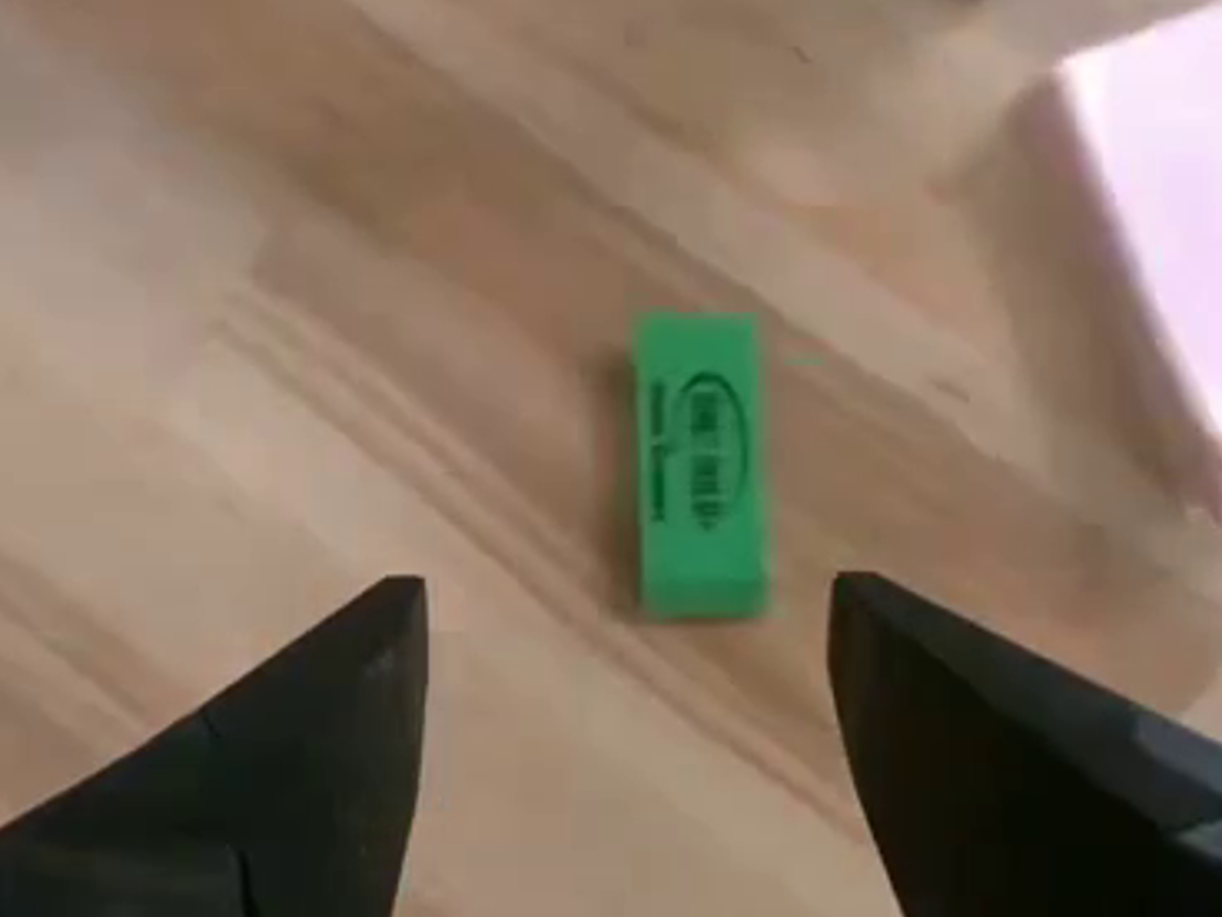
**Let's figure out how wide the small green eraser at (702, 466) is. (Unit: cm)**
2.0

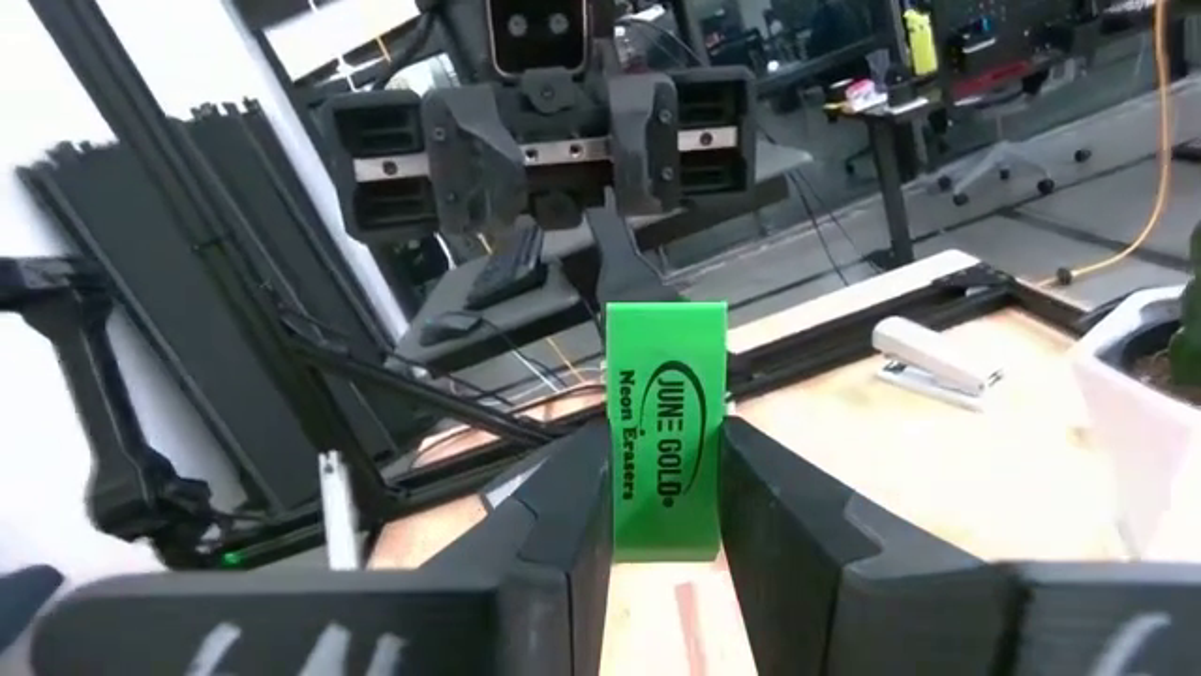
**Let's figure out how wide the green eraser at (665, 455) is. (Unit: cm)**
1.8

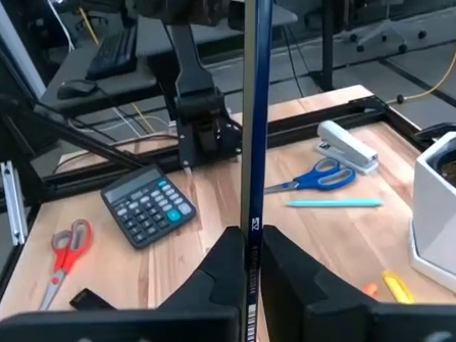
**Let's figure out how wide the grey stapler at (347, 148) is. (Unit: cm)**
5.0

